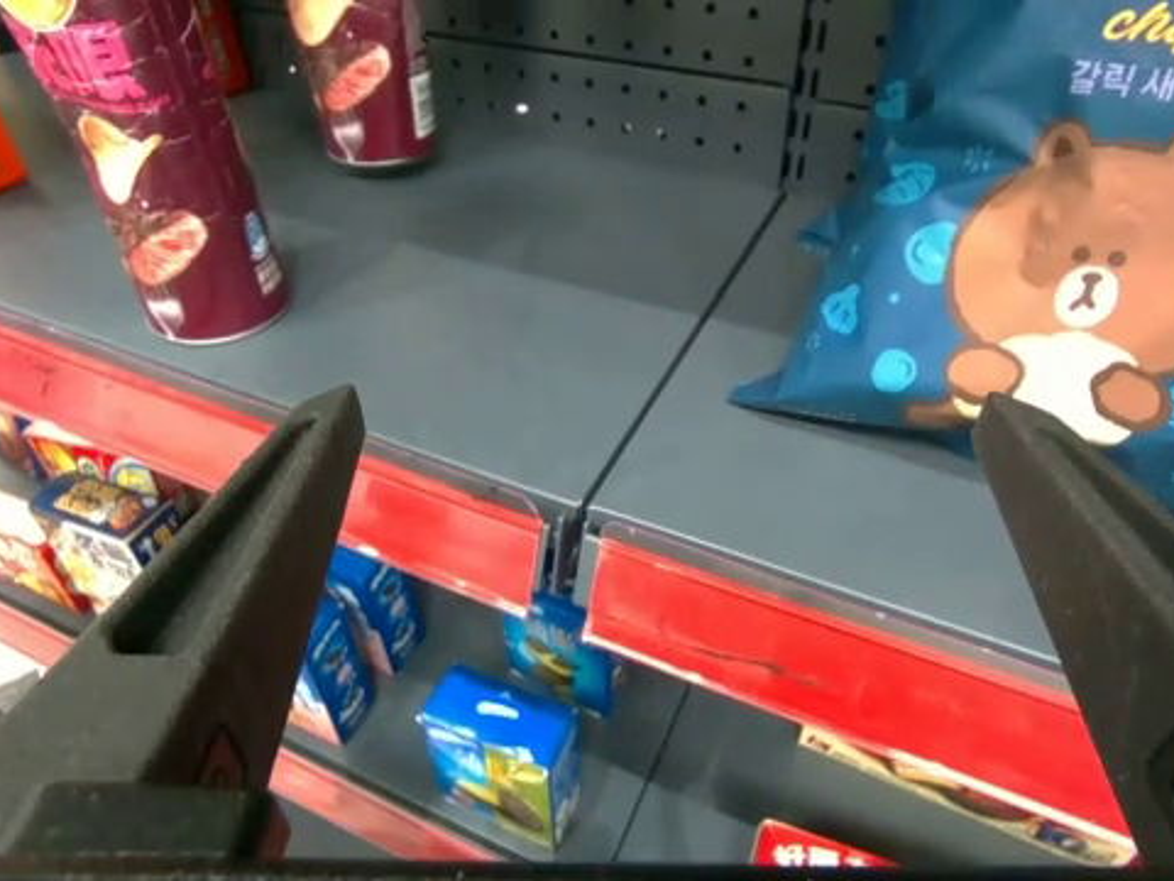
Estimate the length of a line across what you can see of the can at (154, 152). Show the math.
Actual size ≈ 6.1 cm
Edges: (91, 182), (230, 117)
Size in pixels = √((230 − 91)² + (182 − 117)²) = 153 px
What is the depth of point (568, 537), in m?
0.296
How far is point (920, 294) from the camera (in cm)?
26.8
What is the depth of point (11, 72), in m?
0.597
